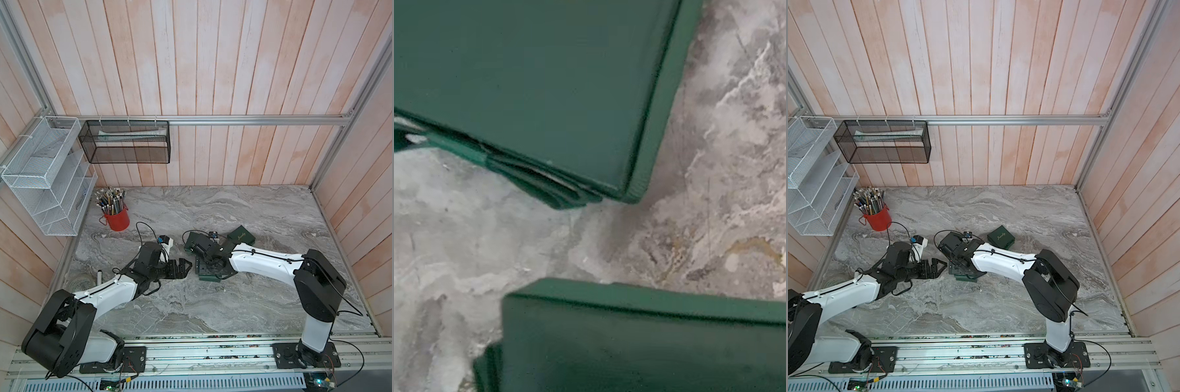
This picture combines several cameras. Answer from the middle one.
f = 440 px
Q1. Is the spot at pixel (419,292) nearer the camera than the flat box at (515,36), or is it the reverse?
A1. flat box at (515,36)

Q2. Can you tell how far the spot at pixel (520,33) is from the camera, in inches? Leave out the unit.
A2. 4.6

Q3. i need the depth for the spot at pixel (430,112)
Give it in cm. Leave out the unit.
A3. 12.4

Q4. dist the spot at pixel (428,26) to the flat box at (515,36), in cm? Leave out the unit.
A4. 2.1

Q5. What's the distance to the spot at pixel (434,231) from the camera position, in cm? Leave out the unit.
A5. 16.3

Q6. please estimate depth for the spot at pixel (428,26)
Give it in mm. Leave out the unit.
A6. 126

